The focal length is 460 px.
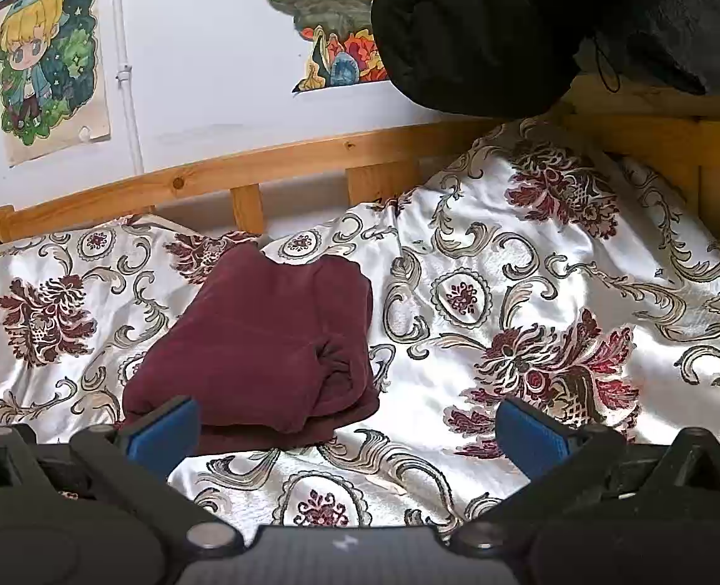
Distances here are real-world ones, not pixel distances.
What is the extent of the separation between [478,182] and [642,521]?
0.561m

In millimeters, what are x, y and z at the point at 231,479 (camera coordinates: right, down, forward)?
(-91, 133, 303)

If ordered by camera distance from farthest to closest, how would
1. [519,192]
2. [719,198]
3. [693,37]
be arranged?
[519,192] > [719,198] > [693,37]

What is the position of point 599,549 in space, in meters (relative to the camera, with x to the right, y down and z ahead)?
(0.032, 0.034, 0.049)

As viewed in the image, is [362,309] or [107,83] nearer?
[362,309]

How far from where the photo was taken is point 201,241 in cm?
70.2

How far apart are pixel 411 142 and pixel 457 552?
698 mm

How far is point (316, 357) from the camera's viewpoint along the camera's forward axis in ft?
1.120

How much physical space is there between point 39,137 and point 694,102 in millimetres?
1024

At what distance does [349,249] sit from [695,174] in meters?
0.440

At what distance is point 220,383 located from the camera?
1.048ft

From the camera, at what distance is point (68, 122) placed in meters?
0.693

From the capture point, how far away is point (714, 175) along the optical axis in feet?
1.237

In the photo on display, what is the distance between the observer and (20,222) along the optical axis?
679mm

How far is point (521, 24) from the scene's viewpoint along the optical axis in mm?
392

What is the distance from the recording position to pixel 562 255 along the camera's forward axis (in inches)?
17.20

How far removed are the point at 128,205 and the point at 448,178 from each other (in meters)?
0.513

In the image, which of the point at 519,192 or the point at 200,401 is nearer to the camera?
the point at 200,401

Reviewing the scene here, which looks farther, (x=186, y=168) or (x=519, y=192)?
(x=186, y=168)

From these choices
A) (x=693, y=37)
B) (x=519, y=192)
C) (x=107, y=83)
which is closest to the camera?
(x=693, y=37)

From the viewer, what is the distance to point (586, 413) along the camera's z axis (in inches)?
10.96

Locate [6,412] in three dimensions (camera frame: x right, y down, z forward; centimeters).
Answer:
(-35.6, 12.3, 35.6)

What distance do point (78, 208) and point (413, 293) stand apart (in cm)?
59.6
